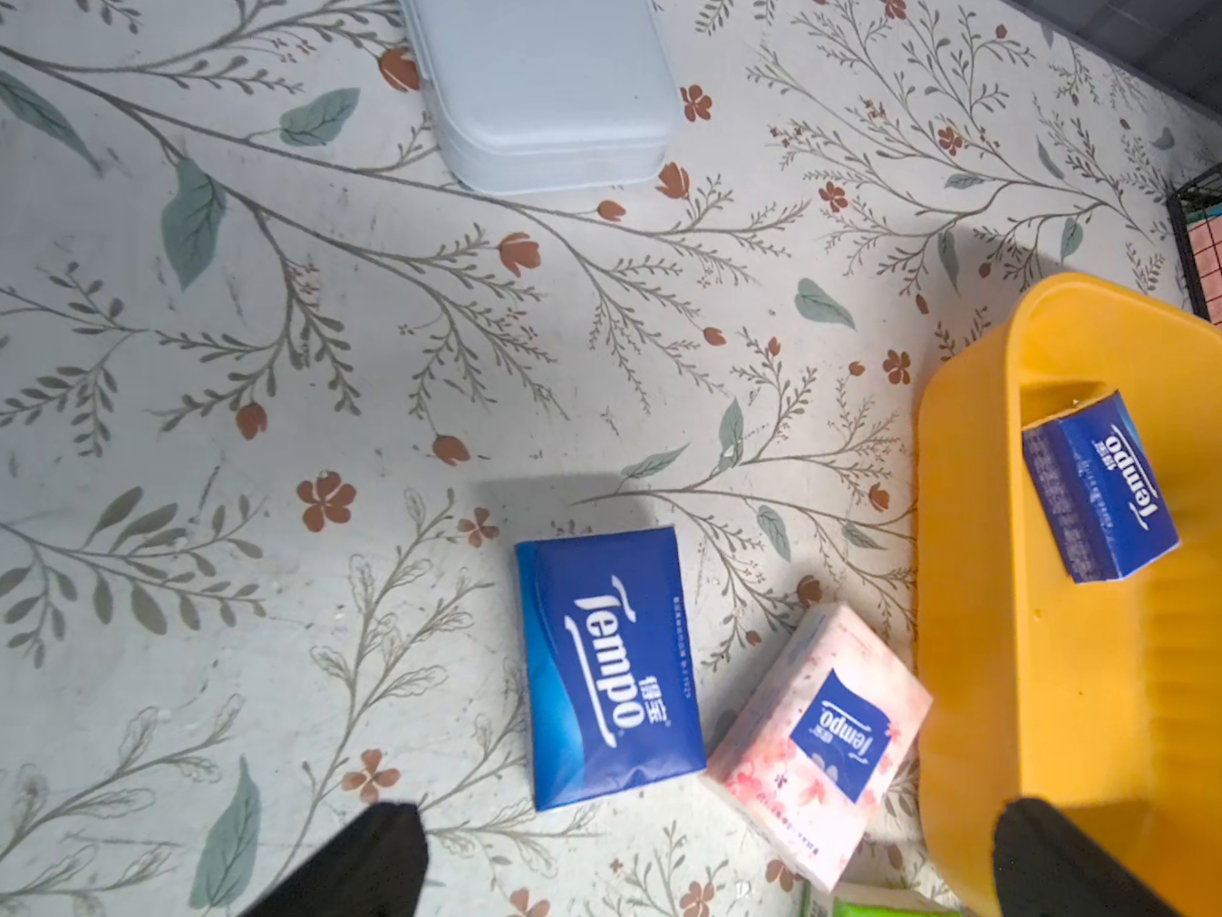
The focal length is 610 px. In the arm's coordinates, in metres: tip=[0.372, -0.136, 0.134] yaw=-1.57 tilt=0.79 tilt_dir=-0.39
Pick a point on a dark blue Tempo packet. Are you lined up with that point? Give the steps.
Dark blue Tempo packet: pixel (600, 586)
Where the gripper would land if lowered straight down: (585, 747)
Gap right in the picture ≈ 0.002 m
Gap up in the picture ≈ 0.043 m
Picture right, in the arm's axes = (cos(yaw), sin(yaw)) = (cos(-1.57), sin(-1.57)) = (0.001, -1.000)
Picture up, in the arm's axes = (-sin(yaw), cos(yaw)) = (1.000, 0.001)
Move = gap right × picture right + gap up × picture up = 0.002 × (0.001, -1.000) + 0.043 × (1.000, 0.001) = (0.043, -0.002) m
Goal = tip + move = (0.372, -0.136) + (0.043, -0.002) = (0.415, -0.138) m
Length of the move = √(0.043² + (-0.002)²) = 0.043 m
Lined up (within 0.02 m)? 0.043 ≥ 0.02, so no
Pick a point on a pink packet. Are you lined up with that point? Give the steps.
Pink packet: pixel (811, 752)
Where the gripper would land if lowered straight down: (585, 747)
Gap right in the picture ≈ 0.075 m
Gap up in the picture ≈ -0.006 m
Picture right, in the arm's axes = (cos(yaw), sin(yaw)) = (cos(-1.57), sin(-1.57)) = (0.001, -1.000)
Picture up, in the arm's axes = (-sin(yaw), cos(yaw)) = (1.000, 0.001)
Move = gap right × picture right + gap up × picture up = 0.075 × (0.001, -1.000) + (-0.006) × (1.000, 0.001) = (-0.006, -0.075) m
Goal = tip + move = (0.372, -0.136) + (-0.006, -0.075) = (0.366, -0.211) m
Length of the move = √((-0.006)² + (-0.075)²) = 0.075 m
Lined up (within 0.02 m)? 0.075 ≥ 0.02, so no
